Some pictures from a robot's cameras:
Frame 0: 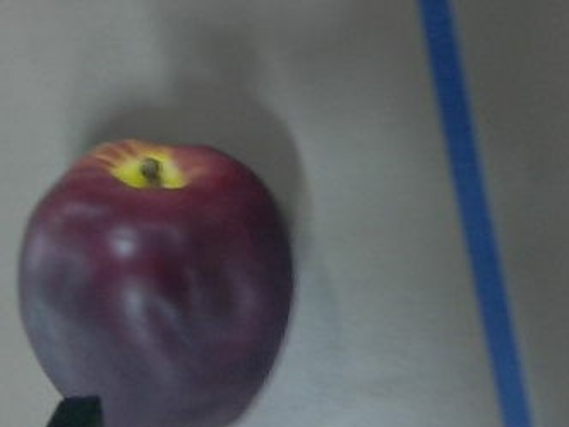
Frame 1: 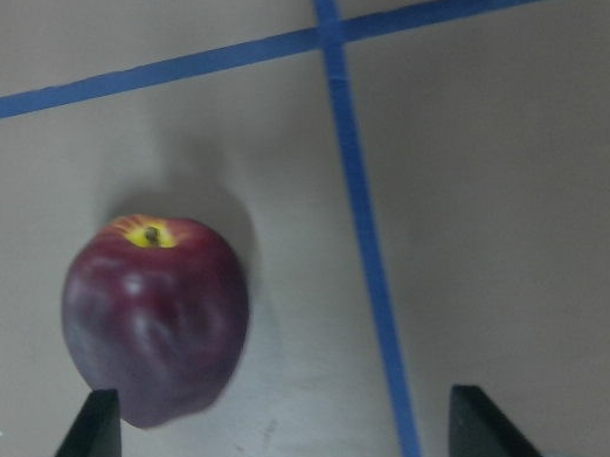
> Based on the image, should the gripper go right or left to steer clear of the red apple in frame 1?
Right
